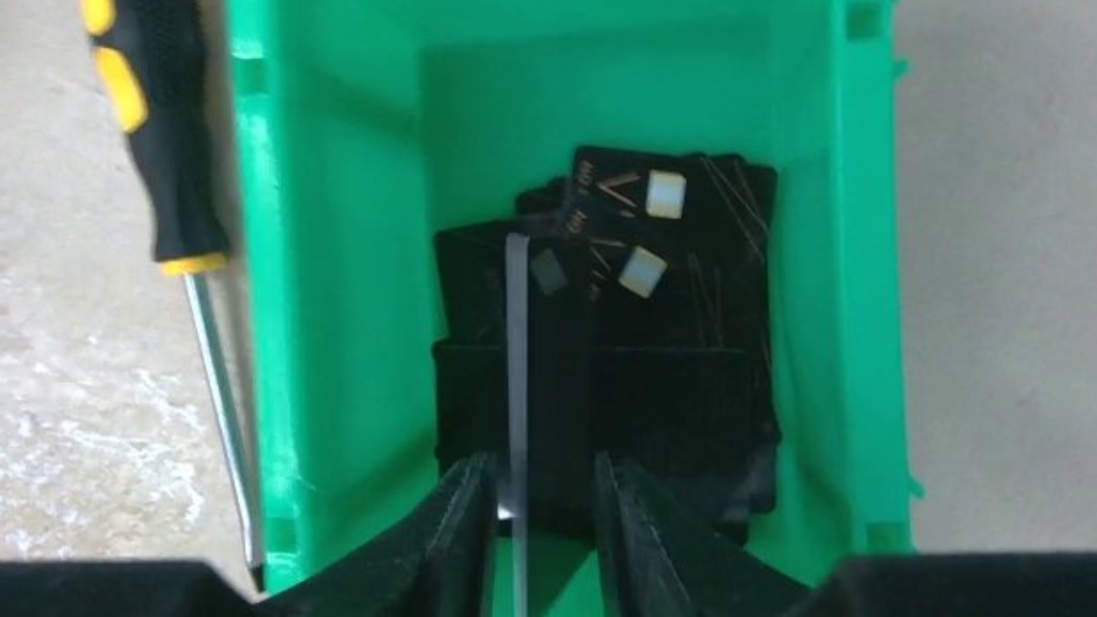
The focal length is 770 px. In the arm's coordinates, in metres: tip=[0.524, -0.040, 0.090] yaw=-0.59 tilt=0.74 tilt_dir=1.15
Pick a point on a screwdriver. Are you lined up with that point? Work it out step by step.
Screwdriver: at (143, 24)
Where the gripper would land if lowered straight down: (559, 467)
Gap right in the image ~ -0.115 m
Gap up in the image ~ 0.109 m
Image right, in the arm's axes = (cos(yaw), sin(yaw)) = (cos(-0.59), sin(-0.59)) = (0.831, -0.556)
Image up, in the arm's axes = (-sin(yaw), cos(yaw)) = (0.556, 0.831)
Move = gap right * image right + gap up * image up = -0.115 * (0.831, -0.556) + 0.109 * (0.556, 0.831) = (-0.035, 0.155) m
Goal = tip + move = (0.524, -0.040) + (-0.035, 0.155) = (0.489, 0.115) m
Distance to move = sqrt((-0.035)**2 + 0.155**2) = 0.159 m
Lined up (within 0.02 m)? 0.159 >= 0.02, so no
